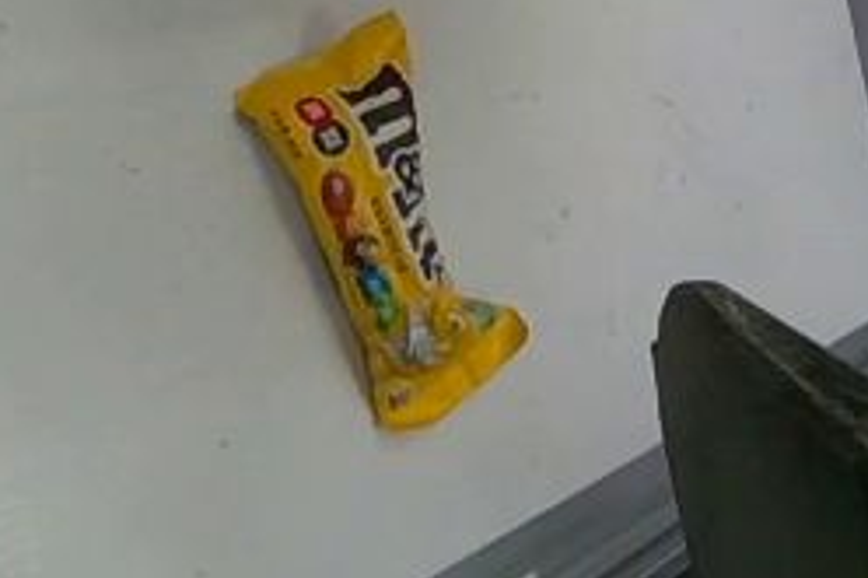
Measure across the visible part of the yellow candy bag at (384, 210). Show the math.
Actual size ≈ 12.4 cm
Endpoints: (316, 57), (466, 392)
Size in pixels = √((466 - 316)² + (392 - 57)²) = 367 px
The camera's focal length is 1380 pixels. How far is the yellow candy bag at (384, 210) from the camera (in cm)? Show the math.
Depth = focal length × actual size / size in pixels = 1380 × 12.4 / 367 = 46.6 cm
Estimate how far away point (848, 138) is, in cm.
77.1
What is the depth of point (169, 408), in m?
0.398
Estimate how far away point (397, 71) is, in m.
0.449
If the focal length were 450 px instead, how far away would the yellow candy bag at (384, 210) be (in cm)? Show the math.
Depth = focal length × actual size / size in pixels = 450 × 12.4 / 367 = 15.2 cm
